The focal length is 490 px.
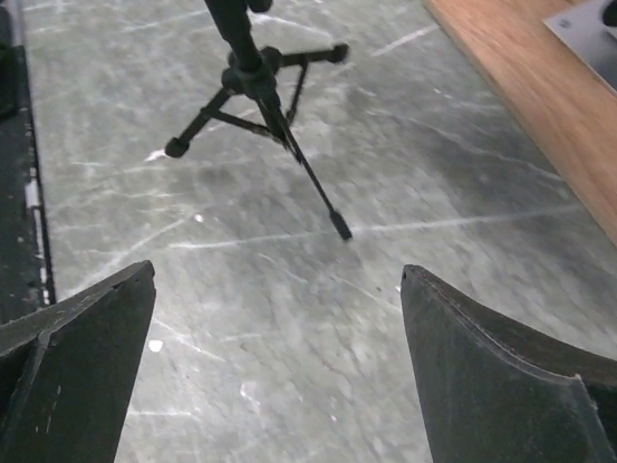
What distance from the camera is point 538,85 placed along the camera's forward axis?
1.240ft

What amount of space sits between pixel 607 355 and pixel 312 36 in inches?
14.26

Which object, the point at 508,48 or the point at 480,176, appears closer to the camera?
the point at 480,176

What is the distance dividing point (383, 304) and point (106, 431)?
0.807 ft

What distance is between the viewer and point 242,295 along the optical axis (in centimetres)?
36.1

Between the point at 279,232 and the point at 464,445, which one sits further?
the point at 279,232

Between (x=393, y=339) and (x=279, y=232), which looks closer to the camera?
(x=393, y=339)

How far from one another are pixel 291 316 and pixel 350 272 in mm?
53

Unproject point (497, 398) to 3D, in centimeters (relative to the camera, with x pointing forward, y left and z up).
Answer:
(8.0, -3.1, -2.7)

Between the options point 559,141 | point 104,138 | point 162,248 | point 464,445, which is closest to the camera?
point 464,445

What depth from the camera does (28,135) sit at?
1.591 ft

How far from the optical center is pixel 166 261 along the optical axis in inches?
15.24

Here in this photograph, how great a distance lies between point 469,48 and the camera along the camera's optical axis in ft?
1.340

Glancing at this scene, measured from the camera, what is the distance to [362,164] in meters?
0.392

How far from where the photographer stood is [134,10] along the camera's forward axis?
54.7 centimetres

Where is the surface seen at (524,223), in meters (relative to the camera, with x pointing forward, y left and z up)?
(0.344, -0.152, 0.006)

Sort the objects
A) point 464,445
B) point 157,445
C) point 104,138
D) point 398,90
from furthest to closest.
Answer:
point 104,138 > point 398,90 > point 157,445 > point 464,445

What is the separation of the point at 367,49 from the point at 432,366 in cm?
38.8

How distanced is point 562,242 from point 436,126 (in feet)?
0.429

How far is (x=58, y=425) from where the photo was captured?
0.297ft

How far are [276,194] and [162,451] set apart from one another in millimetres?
204

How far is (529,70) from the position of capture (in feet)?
1.267

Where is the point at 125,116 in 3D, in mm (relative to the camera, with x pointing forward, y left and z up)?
(470, 182, 114)
